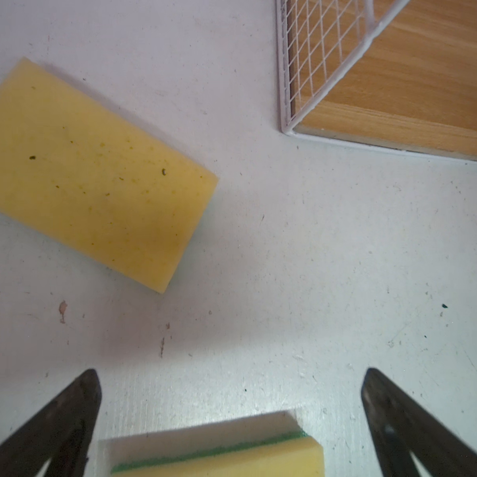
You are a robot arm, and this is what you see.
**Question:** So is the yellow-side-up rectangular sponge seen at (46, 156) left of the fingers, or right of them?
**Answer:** left

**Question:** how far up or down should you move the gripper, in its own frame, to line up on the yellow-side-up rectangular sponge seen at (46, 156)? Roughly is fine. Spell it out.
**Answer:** sixty-one millimetres up

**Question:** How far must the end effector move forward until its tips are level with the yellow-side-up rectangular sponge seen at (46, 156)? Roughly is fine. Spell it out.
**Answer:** seventy-one millimetres

